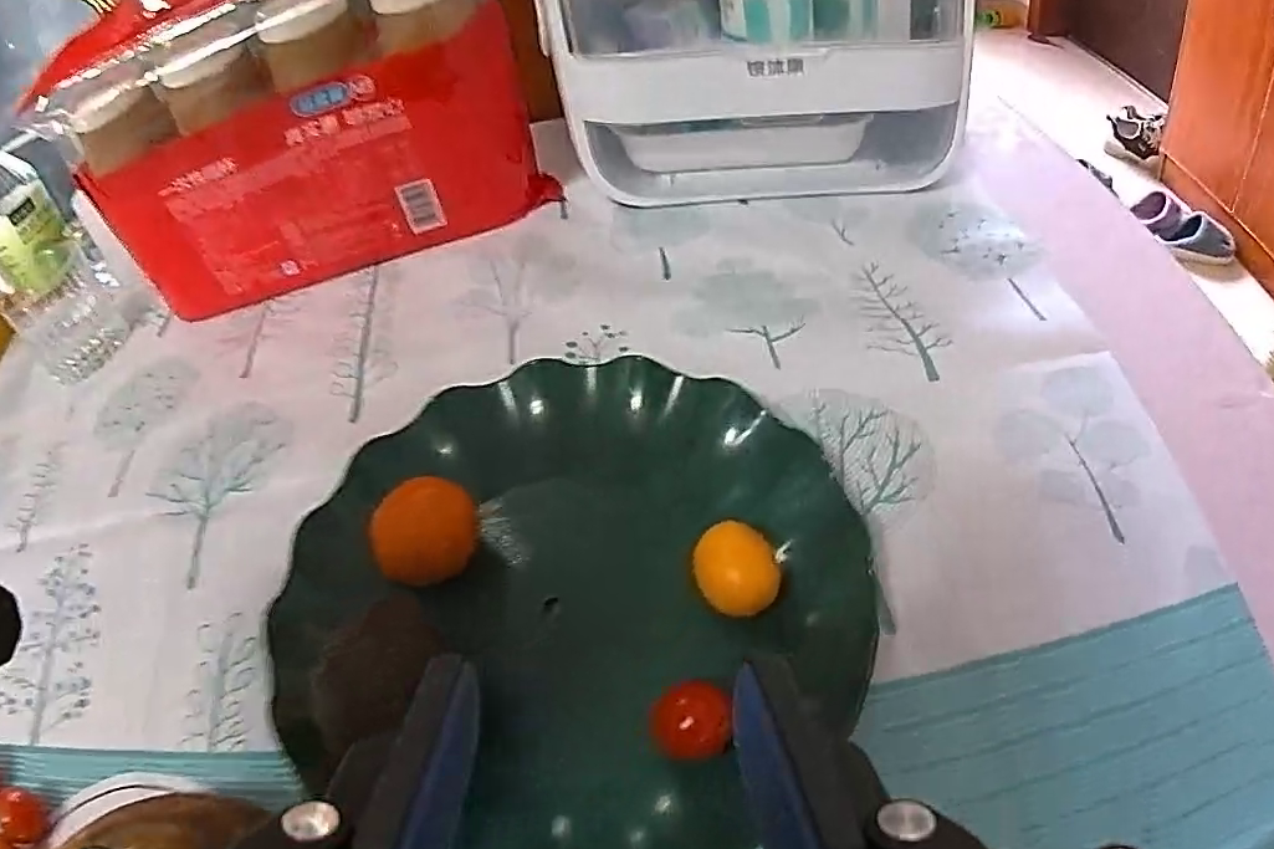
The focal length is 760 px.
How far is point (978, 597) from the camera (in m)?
0.277
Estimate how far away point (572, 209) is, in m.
0.490
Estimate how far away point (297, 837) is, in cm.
7.3
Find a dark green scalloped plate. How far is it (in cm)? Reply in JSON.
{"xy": [602, 419], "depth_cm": 34.5}
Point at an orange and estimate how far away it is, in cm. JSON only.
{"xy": [419, 528], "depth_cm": 29.6}
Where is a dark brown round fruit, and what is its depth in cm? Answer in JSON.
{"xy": [368, 669], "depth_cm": 23.9}
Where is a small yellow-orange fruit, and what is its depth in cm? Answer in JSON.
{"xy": [736, 564], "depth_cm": 27.1}
